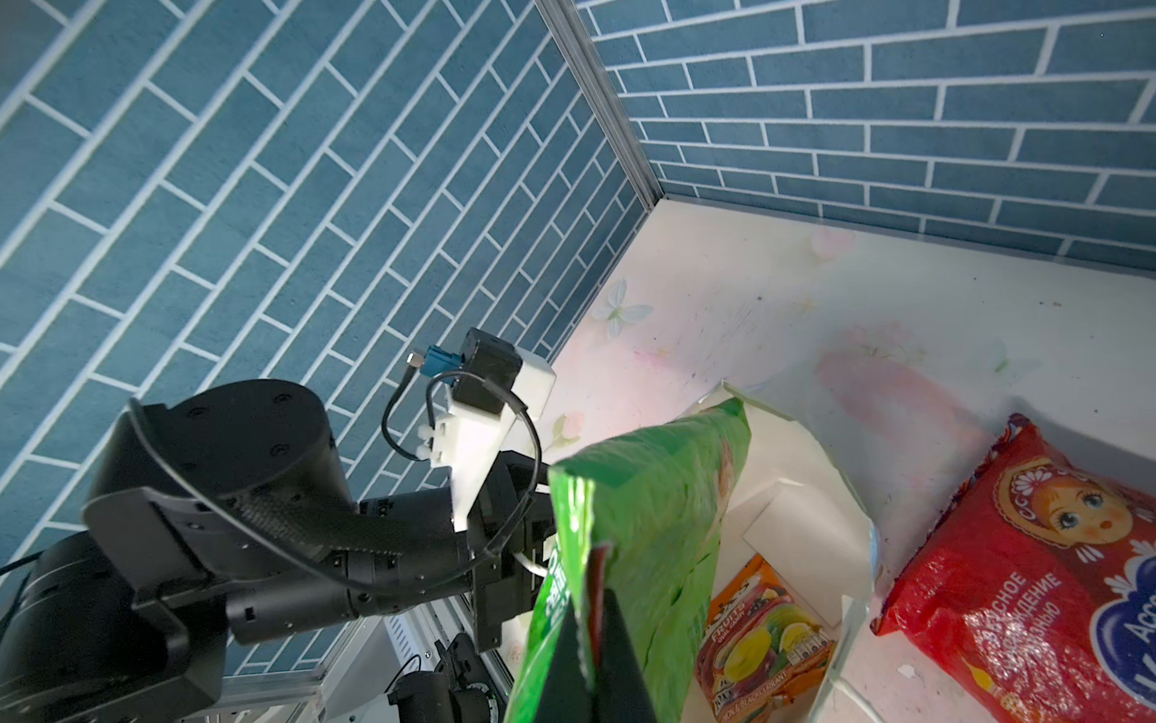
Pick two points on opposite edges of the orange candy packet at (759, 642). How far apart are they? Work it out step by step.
Actual size ≈ 10.9 cm
Edges: (702, 691), (801, 607)
Size in pixels = sqrt((801 - 702)^2 + (691 - 607)^2) = 130 px
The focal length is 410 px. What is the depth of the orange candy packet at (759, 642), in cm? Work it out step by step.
Depth = focal length * actual size / size in pixels = 410 * 10.9 / 130 = 34.4 cm
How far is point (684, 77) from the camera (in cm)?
53.1
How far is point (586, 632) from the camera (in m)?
0.072
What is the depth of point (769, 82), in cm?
46.6
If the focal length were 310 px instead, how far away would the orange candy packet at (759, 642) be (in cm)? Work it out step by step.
Depth = focal length * actual size / size in pixels = 310 * 10.9 / 130 = 26.0 cm
